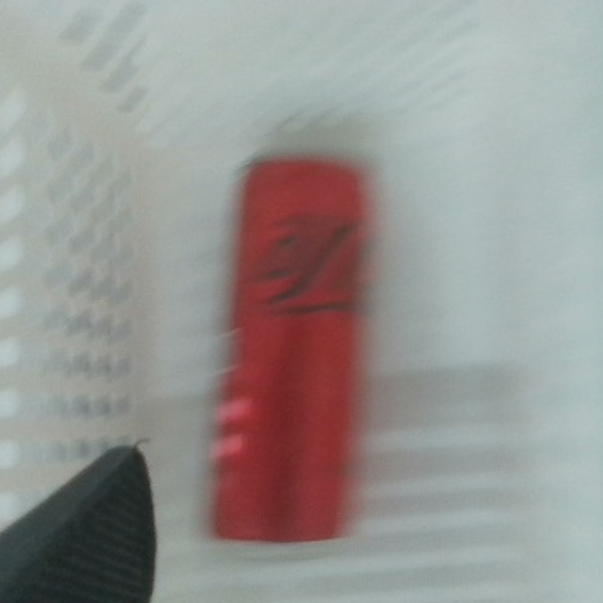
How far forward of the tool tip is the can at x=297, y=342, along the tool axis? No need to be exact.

Roughly 12 cm ahead of the tips.

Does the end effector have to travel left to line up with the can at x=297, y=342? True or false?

true

